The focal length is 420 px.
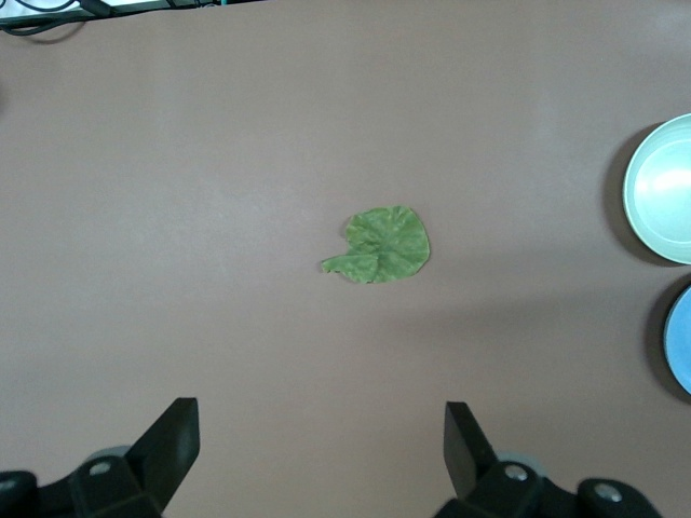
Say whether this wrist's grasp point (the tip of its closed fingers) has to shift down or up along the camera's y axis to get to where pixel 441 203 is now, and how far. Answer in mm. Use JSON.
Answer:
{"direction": "up", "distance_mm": 145}

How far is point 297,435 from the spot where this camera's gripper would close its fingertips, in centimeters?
46.8

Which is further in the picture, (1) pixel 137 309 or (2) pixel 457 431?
(1) pixel 137 309

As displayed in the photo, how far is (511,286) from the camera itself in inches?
22.69

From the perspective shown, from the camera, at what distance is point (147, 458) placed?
0.115 metres

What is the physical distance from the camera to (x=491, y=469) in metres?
0.108

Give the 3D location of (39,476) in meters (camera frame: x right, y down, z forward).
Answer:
(-0.448, 0.308, 0.602)

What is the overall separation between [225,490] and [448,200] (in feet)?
1.706

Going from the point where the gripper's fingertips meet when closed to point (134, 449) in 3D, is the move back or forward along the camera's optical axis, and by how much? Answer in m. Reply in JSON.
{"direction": "back", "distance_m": 0.046}

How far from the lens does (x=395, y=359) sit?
583 mm

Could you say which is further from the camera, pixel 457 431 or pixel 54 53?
pixel 54 53

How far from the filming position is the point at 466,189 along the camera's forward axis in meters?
0.573

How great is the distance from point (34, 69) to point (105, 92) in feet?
0.343

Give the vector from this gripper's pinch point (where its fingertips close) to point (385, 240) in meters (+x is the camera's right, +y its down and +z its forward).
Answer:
(0.061, -0.094, 0.407)

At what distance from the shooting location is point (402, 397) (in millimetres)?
585

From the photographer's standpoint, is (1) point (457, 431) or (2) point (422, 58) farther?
(2) point (422, 58)

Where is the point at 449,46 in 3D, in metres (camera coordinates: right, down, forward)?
(0.137, -0.296, 0.567)

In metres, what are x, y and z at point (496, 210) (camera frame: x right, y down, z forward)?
(0.202, -0.072, 0.573)

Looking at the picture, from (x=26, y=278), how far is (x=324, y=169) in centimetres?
45.3

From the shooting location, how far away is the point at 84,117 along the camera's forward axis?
1.910 feet

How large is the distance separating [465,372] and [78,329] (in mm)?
553

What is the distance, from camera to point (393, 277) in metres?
0.576

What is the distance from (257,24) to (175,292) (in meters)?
0.390

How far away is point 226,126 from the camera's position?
1.897ft

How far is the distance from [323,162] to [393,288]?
19.9 cm
